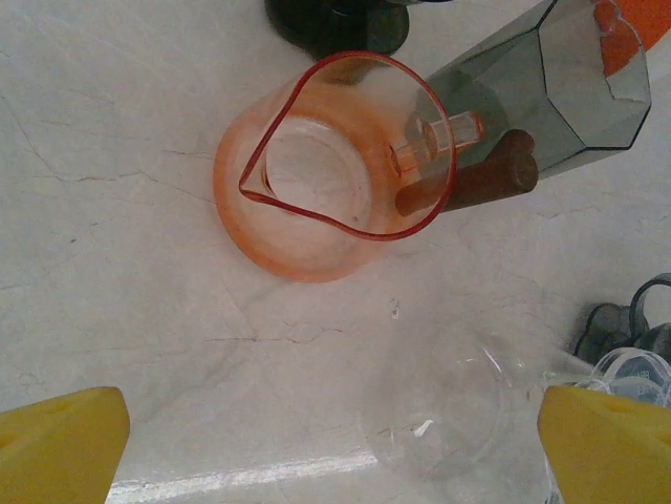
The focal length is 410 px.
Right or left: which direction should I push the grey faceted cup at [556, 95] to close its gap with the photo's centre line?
left
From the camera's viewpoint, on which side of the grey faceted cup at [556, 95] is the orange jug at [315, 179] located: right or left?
left
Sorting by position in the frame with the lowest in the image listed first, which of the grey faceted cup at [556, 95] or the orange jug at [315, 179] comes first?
the orange jug
